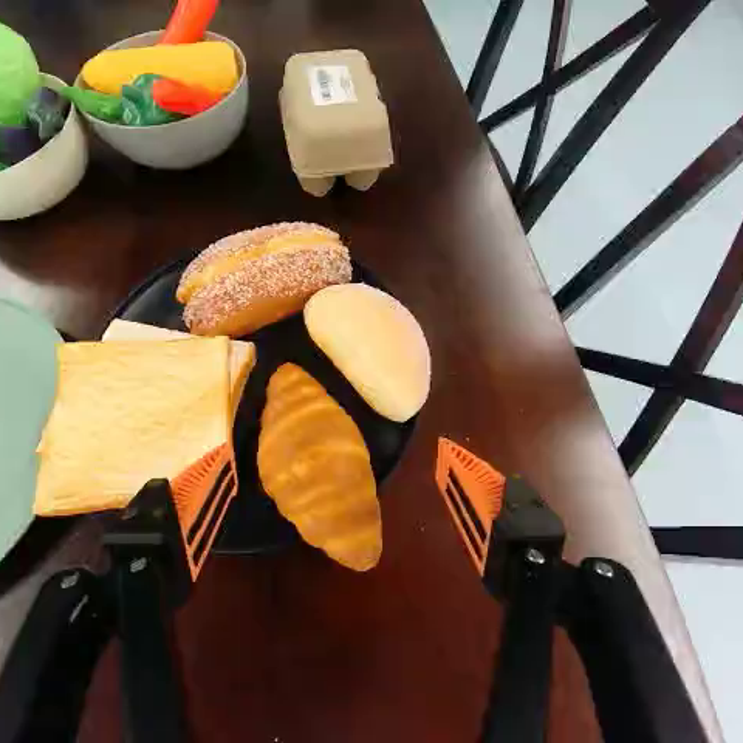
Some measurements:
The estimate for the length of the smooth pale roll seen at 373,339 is 10.2 centimeters.
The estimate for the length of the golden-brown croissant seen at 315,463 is 10.9 centimeters.
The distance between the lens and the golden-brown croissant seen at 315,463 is 21.1 centimeters.
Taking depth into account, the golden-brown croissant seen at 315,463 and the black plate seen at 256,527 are 6.9 centimeters apart.
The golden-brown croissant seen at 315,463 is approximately 6.5 centimeters in width.
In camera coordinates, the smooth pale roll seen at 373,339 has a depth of 24.3 centimeters.
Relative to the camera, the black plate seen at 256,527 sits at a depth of 24.1 centimeters.
